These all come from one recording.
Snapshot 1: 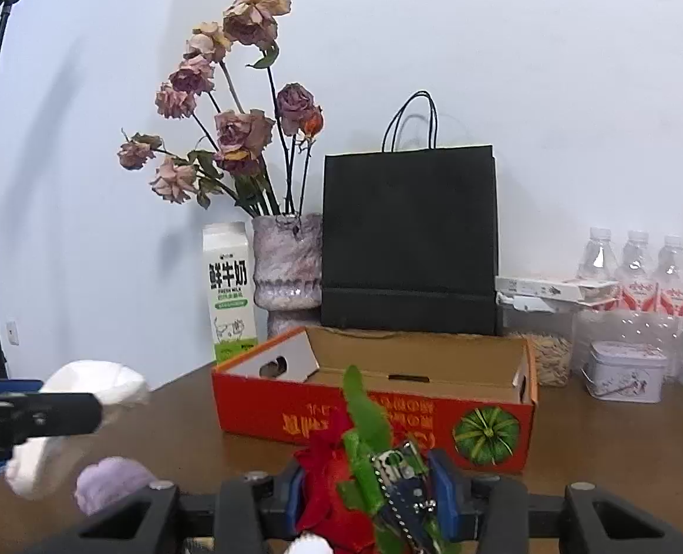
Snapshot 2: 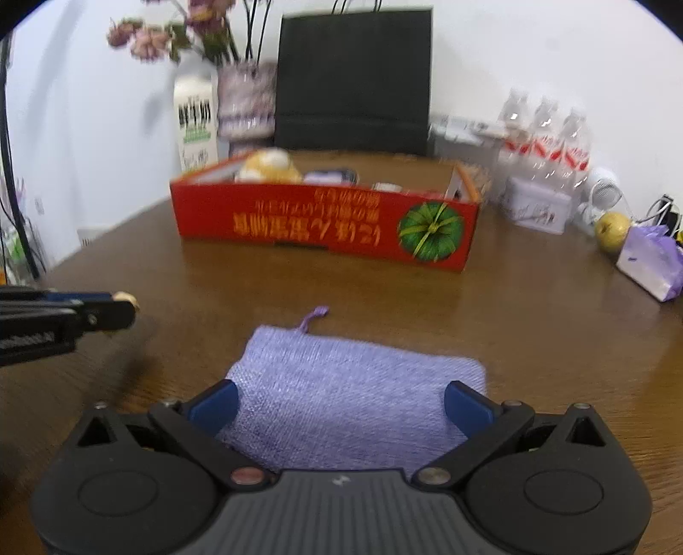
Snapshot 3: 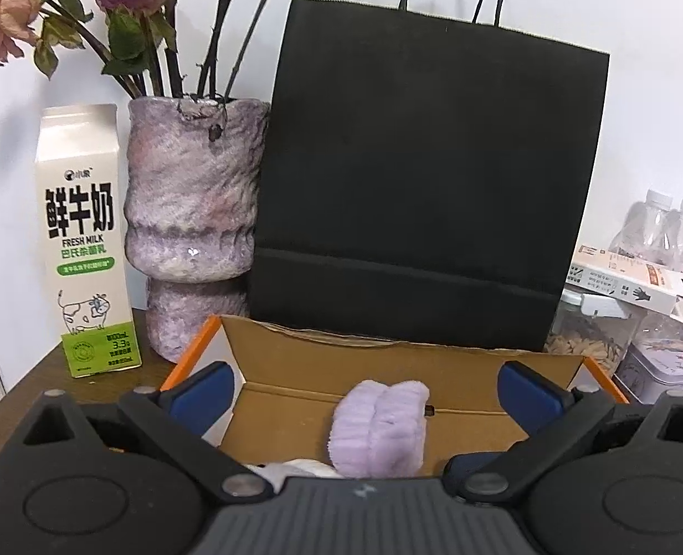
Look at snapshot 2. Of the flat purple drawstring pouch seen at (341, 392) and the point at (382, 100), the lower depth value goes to the flat purple drawstring pouch seen at (341, 392).
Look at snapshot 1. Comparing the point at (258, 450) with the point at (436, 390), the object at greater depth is the point at (436, 390).
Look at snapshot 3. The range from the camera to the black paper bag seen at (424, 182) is 29 centimetres.
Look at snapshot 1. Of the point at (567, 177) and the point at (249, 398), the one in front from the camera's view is the point at (249, 398).
